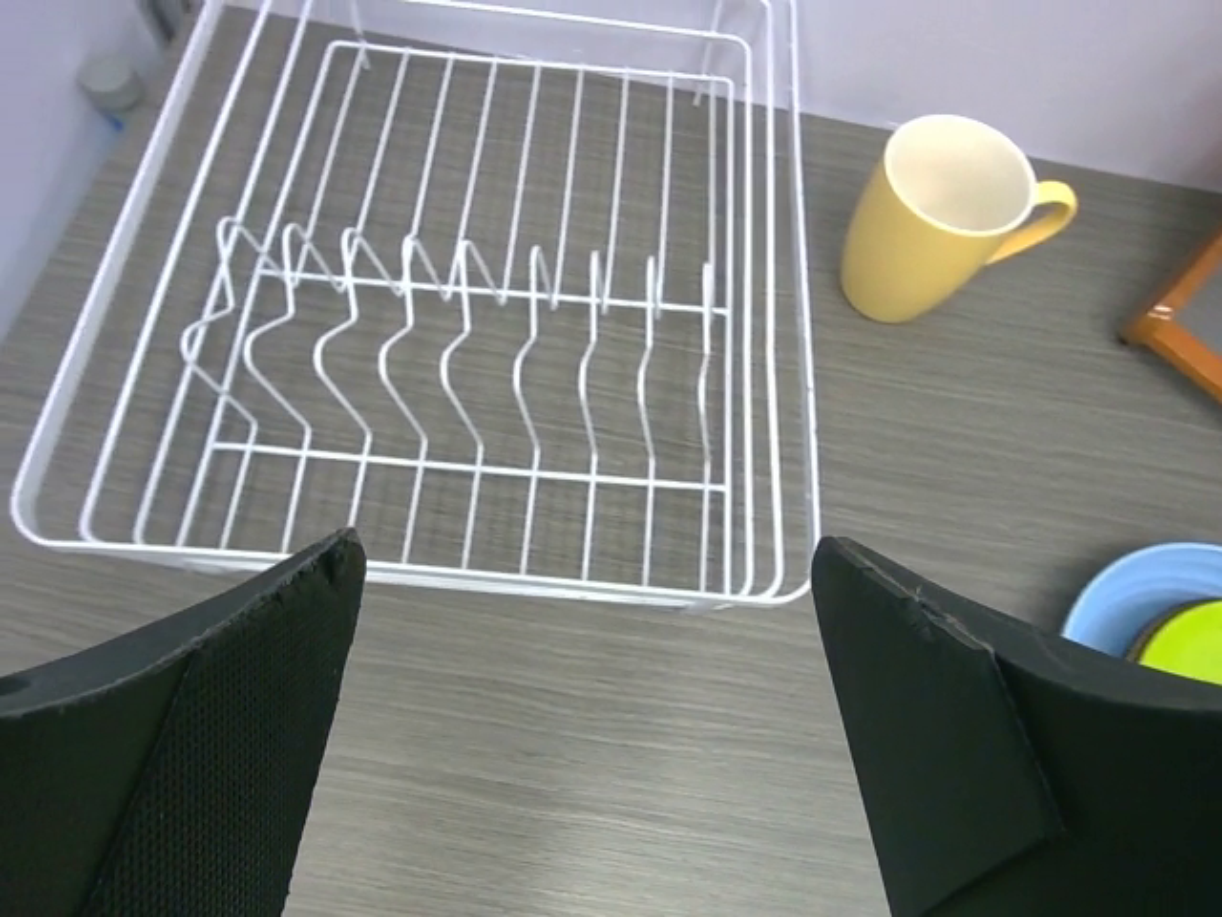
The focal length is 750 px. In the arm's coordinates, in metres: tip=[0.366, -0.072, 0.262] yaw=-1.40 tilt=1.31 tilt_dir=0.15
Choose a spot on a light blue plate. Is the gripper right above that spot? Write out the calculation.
Light blue plate: at (1148, 583)
Spot straight below the gripper: (562, 706)
Offset right in the image ≈ 0.314 m
Offset up in the image ≈ 0.060 m
Image right, in the arm's axes = (cos(yaw), sin(yaw)) = (cos(-1.40), sin(-1.40)) = (0.170, -0.985)
Image up, in the arm's axes = (-sin(yaw), cos(yaw)) = (0.985, 0.170)
Move = offset right × image right + offset up × image up = 0.314 × (0.170, -0.985) + 0.060 × (0.985, 0.170) = (0.112, -0.299) m
Goal = tip + move = (0.366, -0.072) + (0.112, -0.299) = (0.478, -0.371) m
Length of the move = √(0.112² + (-0.299)²) = 0.319 m
Lined up (within 0.02 m)? 0.319 ≥ 0.02, so no
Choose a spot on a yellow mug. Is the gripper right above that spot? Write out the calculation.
Yellow mug: at (951, 191)
Spot straight below the gripper: (562, 706)
Offset right in the image ≈ 0.213 m
Offset up in the image ≈ 0.270 m
Image right, in the arm's axes = (cos(yaw), sin(yaw)) = (cos(-1.40), sin(-1.40)) = (0.170, -0.985)
Image up, in the arm's axes = (-sin(yaw), cos(yaw)) = (0.985, 0.170)
Move = offset right × image right + offset up × image up = 0.213 × (0.170, -0.985) + 0.270 × (0.985, 0.170) = (0.302, -0.164) m
Goal = tip + move = (0.366, -0.072) + (0.302, -0.164) = (0.668, -0.236) m
Length of the move = √(0.302² + (-0.164)²) = 0.344 m
Lined up (within 0.02 m)? 0.344 ≥ 0.02, so no
